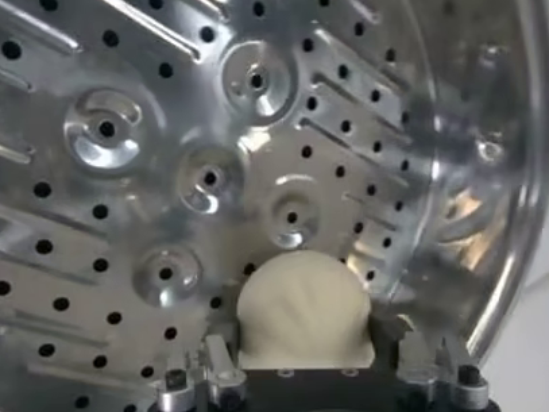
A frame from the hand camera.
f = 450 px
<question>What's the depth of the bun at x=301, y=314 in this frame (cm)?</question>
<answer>Somewhere near 22.1 cm.</answer>
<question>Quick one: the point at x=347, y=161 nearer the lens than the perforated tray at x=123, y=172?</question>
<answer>No.</answer>
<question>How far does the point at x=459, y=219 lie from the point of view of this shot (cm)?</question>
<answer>It's roughly 25.1 cm from the lens.</answer>
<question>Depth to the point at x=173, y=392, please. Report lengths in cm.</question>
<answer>I'd say 14.6 cm.</answer>
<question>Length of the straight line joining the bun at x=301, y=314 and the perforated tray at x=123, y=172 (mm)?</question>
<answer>Close to 108 mm.</answer>
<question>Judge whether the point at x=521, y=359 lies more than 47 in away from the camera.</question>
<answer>No.</answer>
